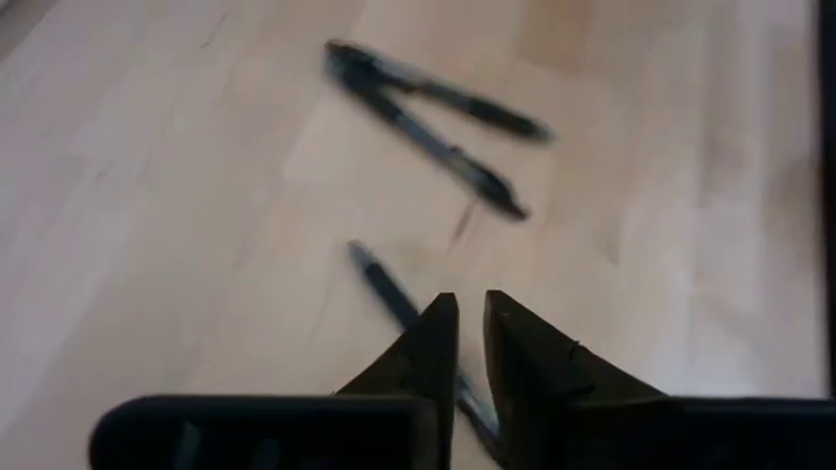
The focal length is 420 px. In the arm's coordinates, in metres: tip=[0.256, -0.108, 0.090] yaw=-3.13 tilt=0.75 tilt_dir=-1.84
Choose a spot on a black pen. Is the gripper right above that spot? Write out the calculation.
Black pen: pixel (389, 291)
Going straight down, the gripper lands at: (390, 353)
Offset right in the picture ≈ -0.003 m
Offset up in the picture ≈ 0.028 m
Picture right, in the arm's axes = (cos(yaw), sin(yaw)) = (cos(-3.13), sin(-3.13)) = (-1.000, -0.012)
Picture up, in the arm's axes = (-sin(yaw), cos(yaw)) = (0.012, -1.000)
Move = offset right × picture right + offset up × picture up = -0.003 × (-1.000, -0.012) + 0.028 × (0.012, -1.000) = (0.003, -0.028) m
Target = tip + move = (0.256, -0.108) + (0.003, -0.028) = (0.259, -0.136) m
Distance to move = √(0.003² + (-0.028)²) = 0.028 m
Lined up (within 0.02 m)? 0.028 ≥ 0.02, so no
